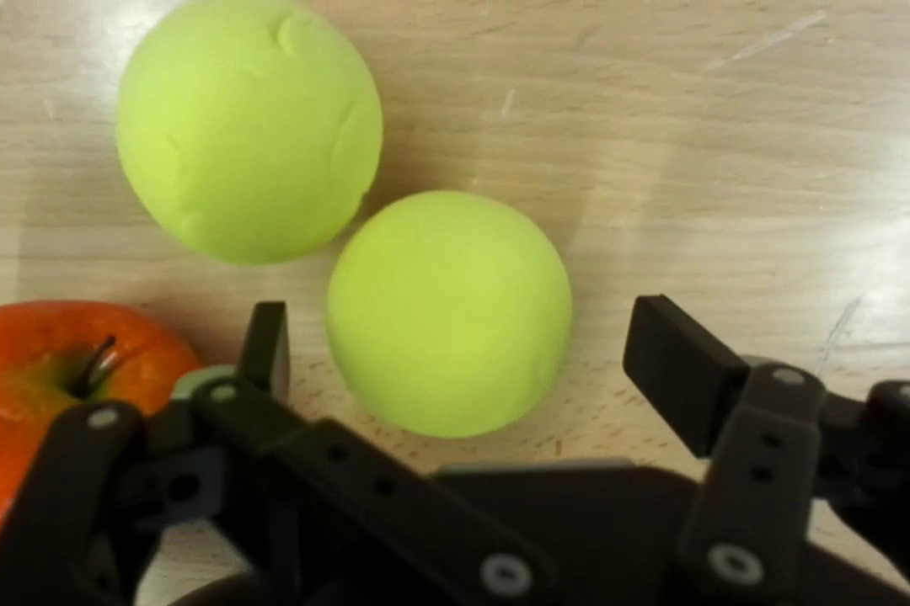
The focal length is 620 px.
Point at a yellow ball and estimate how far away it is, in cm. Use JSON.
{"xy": [449, 314], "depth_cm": 13.1}
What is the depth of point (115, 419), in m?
0.101
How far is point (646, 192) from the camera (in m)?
0.162
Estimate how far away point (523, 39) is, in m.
0.159
